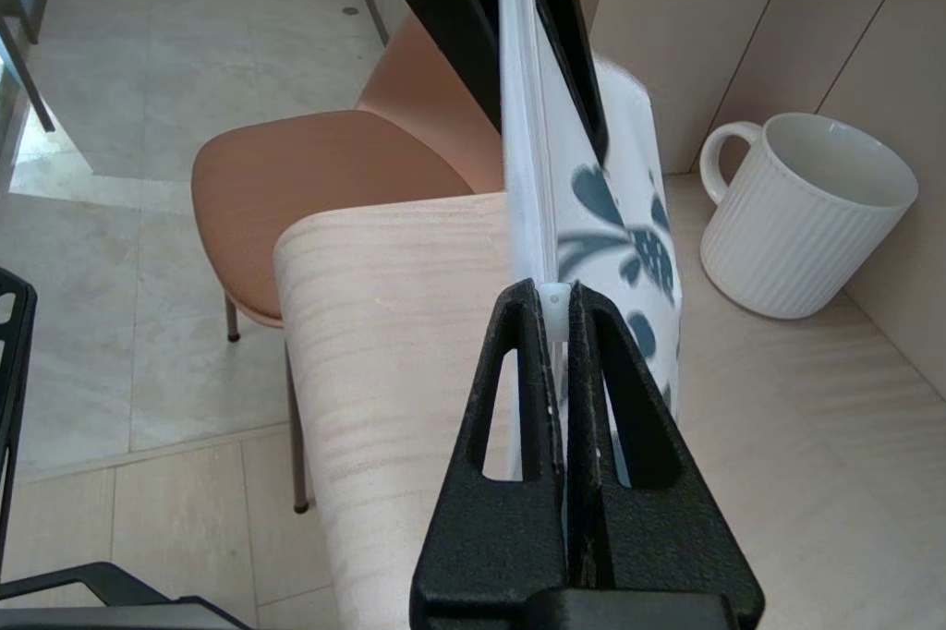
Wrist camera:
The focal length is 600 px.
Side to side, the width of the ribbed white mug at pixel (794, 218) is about 5 inches.
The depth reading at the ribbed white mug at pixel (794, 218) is 13 inches.
